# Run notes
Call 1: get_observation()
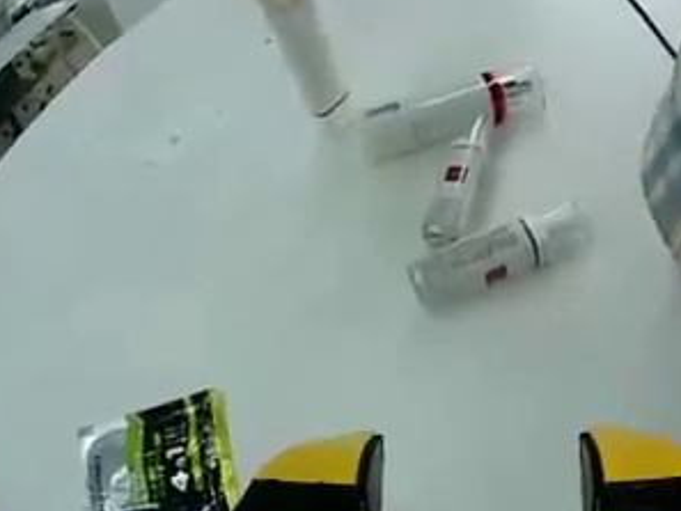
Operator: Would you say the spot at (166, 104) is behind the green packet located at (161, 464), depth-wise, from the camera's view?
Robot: yes
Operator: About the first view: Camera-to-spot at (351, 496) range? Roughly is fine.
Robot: roughly 9 centimeters
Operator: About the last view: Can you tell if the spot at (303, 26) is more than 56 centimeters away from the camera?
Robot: no
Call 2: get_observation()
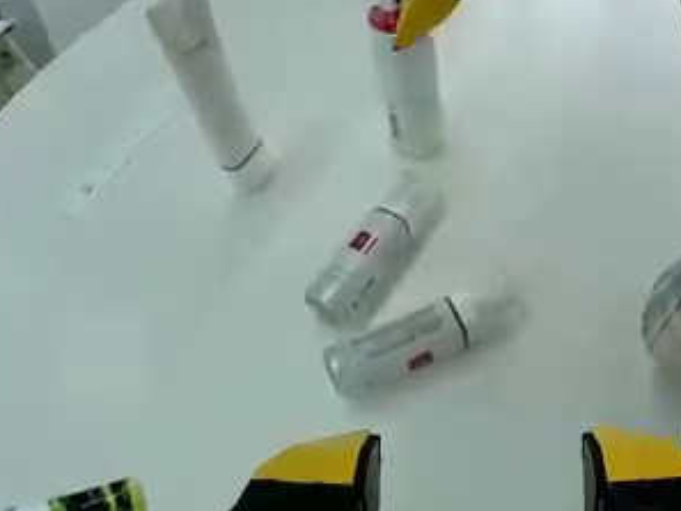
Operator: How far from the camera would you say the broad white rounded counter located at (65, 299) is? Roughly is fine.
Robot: roughly 41 centimeters
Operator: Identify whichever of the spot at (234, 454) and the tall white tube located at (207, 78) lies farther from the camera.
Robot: the tall white tube located at (207, 78)
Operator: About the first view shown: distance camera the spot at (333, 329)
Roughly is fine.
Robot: roughly 33 centimeters
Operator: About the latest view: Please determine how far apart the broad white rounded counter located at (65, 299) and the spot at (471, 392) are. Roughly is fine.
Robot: roughly 37 centimeters
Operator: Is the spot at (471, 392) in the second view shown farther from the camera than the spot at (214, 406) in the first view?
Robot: no
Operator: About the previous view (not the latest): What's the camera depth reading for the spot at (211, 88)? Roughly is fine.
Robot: roughly 60 centimeters
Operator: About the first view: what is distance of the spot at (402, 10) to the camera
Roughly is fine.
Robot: roughly 57 centimeters
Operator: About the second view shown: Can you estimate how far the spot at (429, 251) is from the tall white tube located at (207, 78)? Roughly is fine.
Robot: roughly 21 centimeters
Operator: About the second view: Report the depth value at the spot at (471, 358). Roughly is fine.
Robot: roughly 28 centimeters
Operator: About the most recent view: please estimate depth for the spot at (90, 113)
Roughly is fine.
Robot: roughly 63 centimeters
